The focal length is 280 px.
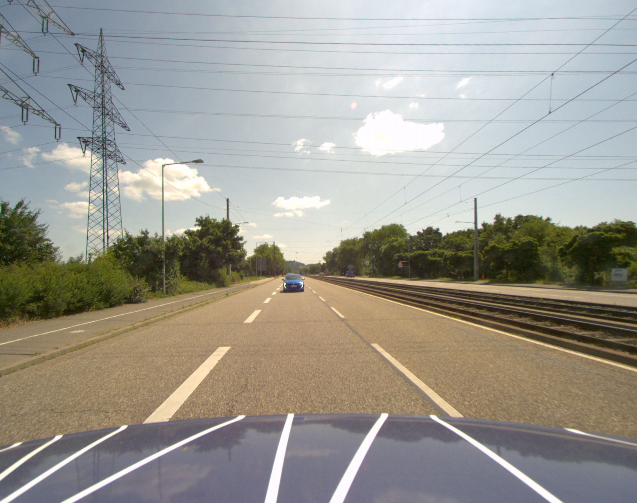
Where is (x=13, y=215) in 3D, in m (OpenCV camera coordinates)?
(-19.13, -2.27, 15.78)

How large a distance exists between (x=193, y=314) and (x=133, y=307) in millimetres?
3510

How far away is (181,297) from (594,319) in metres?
20.1

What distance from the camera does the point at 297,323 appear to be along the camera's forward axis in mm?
8920

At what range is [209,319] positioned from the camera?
10097 millimetres

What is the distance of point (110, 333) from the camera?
712 centimetres

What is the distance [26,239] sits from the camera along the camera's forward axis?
50.9ft

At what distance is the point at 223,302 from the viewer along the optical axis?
16177mm

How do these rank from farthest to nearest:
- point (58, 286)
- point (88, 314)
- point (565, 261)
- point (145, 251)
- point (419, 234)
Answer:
point (419, 234) → point (565, 261) → point (145, 251) → point (88, 314) → point (58, 286)

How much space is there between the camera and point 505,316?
34.0ft

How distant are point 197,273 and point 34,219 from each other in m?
11.9

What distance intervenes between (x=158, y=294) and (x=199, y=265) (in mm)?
9846

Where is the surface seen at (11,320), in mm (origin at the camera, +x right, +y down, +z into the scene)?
(-9079, 1997, 7172)

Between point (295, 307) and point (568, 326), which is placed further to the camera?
point (295, 307)

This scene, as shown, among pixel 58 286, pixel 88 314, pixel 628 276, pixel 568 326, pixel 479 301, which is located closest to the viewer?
pixel 568 326

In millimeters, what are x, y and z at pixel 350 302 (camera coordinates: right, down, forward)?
(1599, 2719, 14655)

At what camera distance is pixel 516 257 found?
36224 millimetres

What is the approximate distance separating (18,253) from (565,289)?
3927 cm

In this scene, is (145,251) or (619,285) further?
(619,285)

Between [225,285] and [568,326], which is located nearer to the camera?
[568,326]

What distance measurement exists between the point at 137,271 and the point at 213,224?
1395cm

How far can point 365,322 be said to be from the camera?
9027mm

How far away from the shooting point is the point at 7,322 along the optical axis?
6.96 meters
